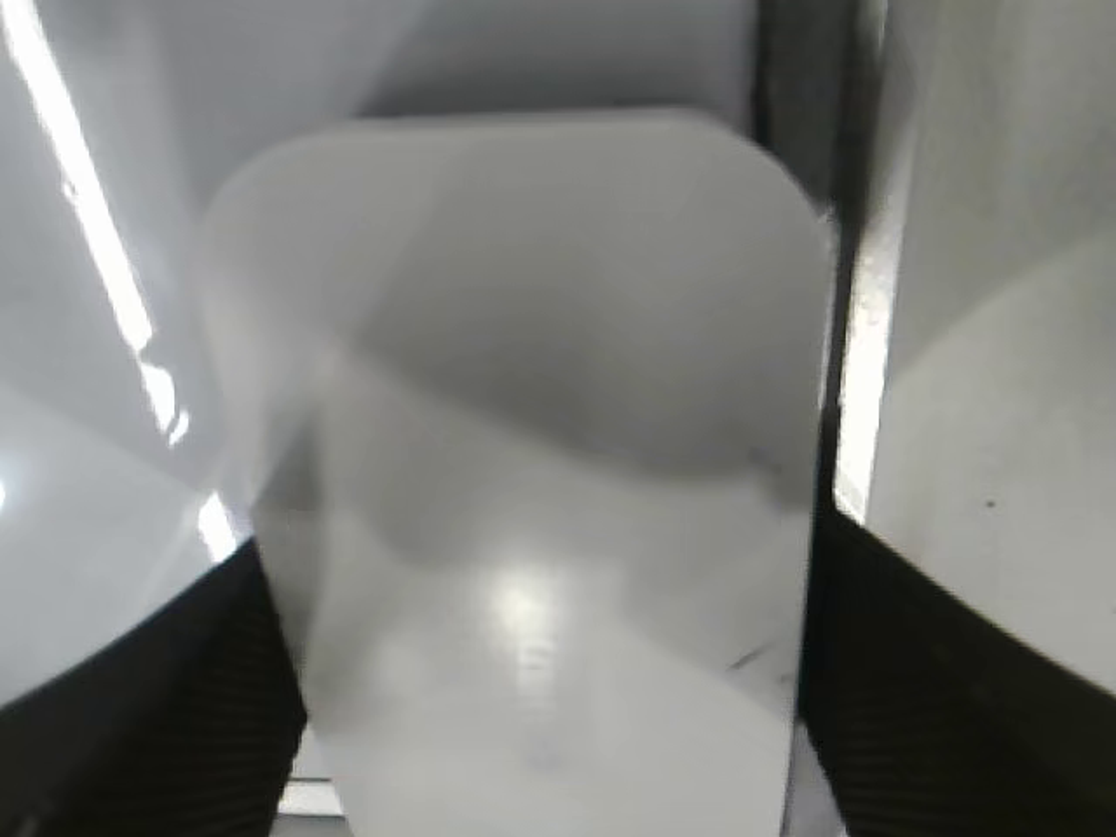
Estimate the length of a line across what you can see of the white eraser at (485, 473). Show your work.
True size ≈ 6.2 cm
Endpoints: (248, 473), (811, 473)
Apparent size = 811 − 248 = 563 px
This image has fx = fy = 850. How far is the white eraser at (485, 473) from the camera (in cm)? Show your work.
Depth = focal length × true size / apparent size = 850 × 6.2 / 563 = 9.4 cm
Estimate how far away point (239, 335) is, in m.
0.089
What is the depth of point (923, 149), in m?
0.108
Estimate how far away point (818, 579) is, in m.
0.104
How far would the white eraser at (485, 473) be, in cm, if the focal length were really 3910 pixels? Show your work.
Depth = focal length × true size / apparent size = 3910 × 6.2 / 563 = 43.1 cm
